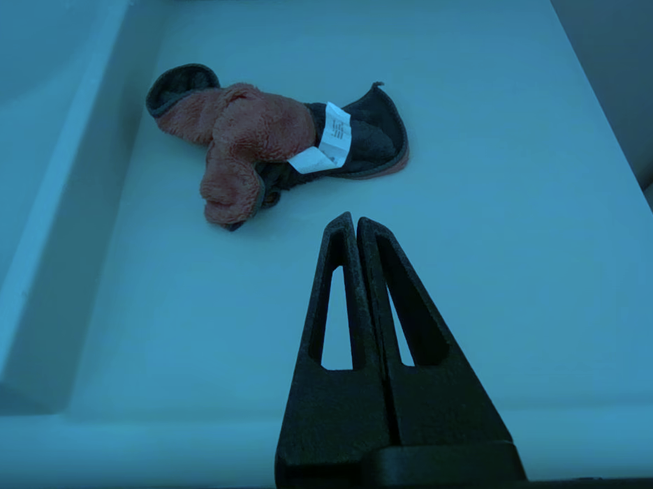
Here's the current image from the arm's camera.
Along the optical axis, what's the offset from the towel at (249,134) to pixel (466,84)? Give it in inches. roughly 3.7 inches
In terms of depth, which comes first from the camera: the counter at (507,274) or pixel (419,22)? the counter at (507,274)
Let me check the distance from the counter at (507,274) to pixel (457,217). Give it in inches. roughly 2.0 inches
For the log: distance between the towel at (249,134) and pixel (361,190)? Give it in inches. roughly 3.6 inches
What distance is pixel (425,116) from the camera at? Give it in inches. roughly 13.8 inches
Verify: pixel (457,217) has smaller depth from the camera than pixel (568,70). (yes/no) yes
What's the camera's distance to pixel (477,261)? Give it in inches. roughly 11.5 inches
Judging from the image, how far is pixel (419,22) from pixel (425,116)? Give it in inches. roughly 4.2 inches
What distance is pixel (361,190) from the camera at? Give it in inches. roughly 12.6 inches
